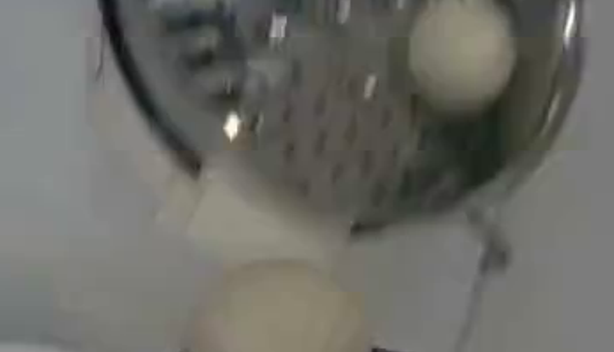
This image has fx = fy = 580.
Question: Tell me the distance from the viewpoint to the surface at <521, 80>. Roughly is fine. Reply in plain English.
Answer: The surface at <521, 80> is at a depth of 40 cm.

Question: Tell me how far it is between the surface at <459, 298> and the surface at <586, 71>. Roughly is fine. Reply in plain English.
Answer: The distance from the surface at <459, 298> to the surface at <586, 71> is 26 cm.

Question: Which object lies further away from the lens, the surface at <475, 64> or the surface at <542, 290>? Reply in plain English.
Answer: Looking at the surface at <475, 64> and the surface at <542, 290>, the one further back is the surface at <542, 290>.

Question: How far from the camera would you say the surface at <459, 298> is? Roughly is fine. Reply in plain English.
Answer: Looking through the camera, the surface at <459, 298> is about 58 cm away.

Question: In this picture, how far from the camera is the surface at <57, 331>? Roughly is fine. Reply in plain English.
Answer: In this image, the depth of the surface at <57, 331> is roughly 40 cm.

